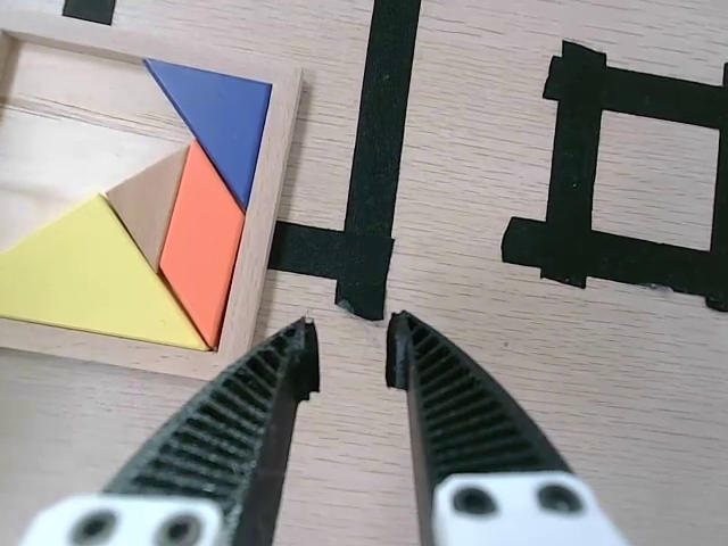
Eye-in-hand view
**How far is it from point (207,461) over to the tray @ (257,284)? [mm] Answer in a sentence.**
From point (207,461) to the tray @ (257,284) it is 107 millimetres.

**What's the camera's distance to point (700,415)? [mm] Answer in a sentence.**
The distance from the camera to point (700,415) comes out to 201 millimetres.

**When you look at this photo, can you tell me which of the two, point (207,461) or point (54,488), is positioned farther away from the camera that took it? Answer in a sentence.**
Comparing how far point (207,461) and point (54,488) are from the camera, the farther is point (54,488).

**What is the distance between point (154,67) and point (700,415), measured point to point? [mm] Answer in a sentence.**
The direct distance between point (154,67) and point (700,415) works out to 248 millimetres.

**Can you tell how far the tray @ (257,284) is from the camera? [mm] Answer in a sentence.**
The tray @ (257,284) lies at roughly 189 millimetres from the camera.

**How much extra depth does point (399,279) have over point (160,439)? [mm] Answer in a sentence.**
Point (399,279) sits deeper in the scene than point (160,439), by 108 millimetres.

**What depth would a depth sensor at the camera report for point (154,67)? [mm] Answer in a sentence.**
The z-distance from the camera to point (154,67) is 194 millimetres.

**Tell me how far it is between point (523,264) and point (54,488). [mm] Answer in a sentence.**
Taking depth into account, point (523,264) and point (54,488) are 191 millimetres apart.

